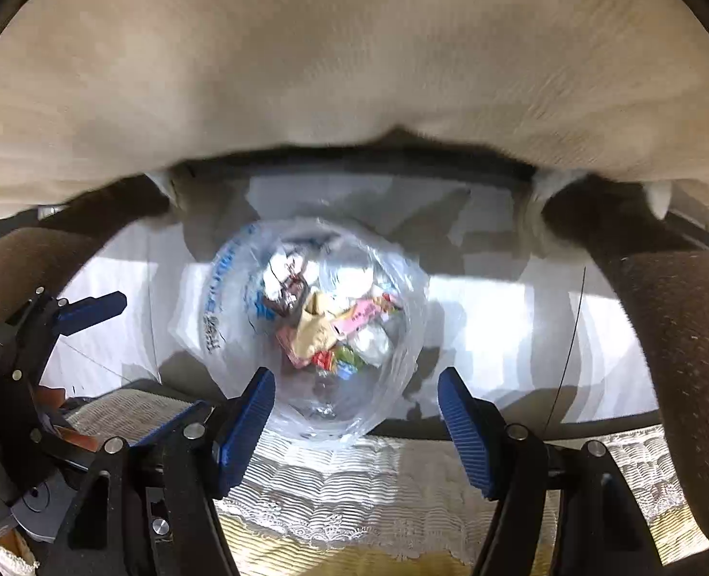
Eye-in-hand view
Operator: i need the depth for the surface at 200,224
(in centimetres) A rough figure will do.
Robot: 46 cm
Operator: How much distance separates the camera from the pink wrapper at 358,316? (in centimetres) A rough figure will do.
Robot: 37 cm
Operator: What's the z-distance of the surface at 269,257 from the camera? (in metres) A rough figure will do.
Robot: 0.36 m
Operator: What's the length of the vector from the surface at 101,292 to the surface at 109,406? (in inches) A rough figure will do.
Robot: 16 in
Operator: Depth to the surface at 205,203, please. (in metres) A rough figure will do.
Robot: 0.45 m
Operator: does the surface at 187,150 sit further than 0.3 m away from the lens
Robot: no
